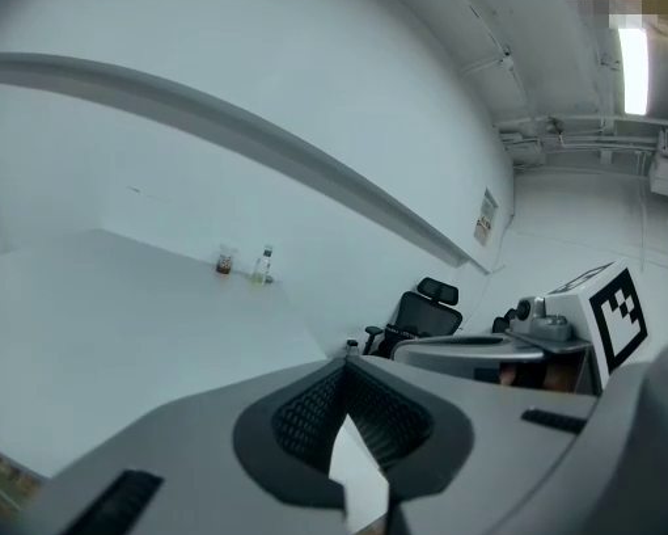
Going by depth from the camera, is the spot at x=466, y=137 the nearer one relative to the spot at x=237, y=329? Format: JSON
Answer: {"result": false}
What distance is the spot at x=414, y=252 from the camera at? Answer in feet. Format: JSON
Answer: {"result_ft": 5.2}
Camera-to-spot at x=337, y=87 range? Answer in feet. Format: JSON
Answer: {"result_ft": 2.8}
Quick one: depth of the spot at x=417, y=230? Answer in feet. Format: JSON
Answer: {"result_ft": 5.0}
In this image, is the spot at x=379, y=266 over 2.4 feet away from the camera? Format: JSON
Answer: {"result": true}
What's the length of the vector from the spot at x=466, y=137 to the spot at x=337, y=87? Answer in feet. Format: JSON
Answer: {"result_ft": 4.4}
The spot at x=237, y=329 and the spot at x=379, y=266: distance? Answer in feet. Format: JSON
Answer: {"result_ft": 3.7}
